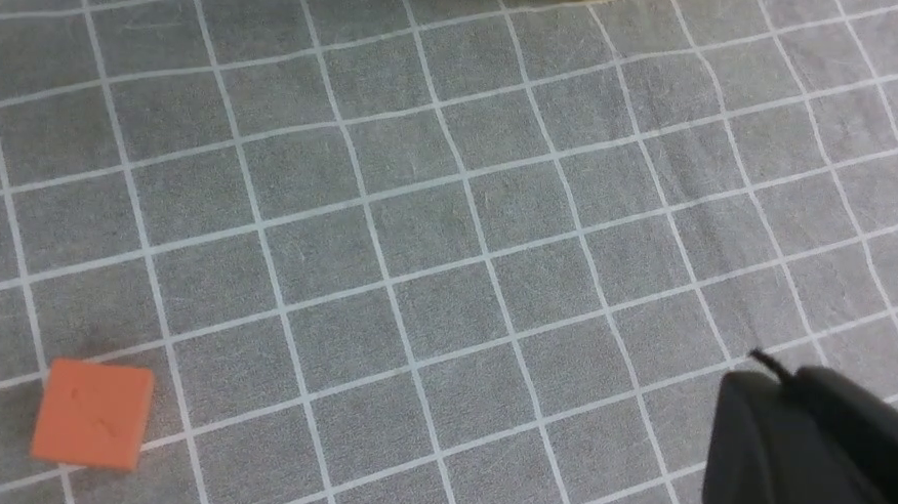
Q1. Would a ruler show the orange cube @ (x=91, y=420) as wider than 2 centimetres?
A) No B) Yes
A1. B)

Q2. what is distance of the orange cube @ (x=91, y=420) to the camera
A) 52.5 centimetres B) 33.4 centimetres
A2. B)

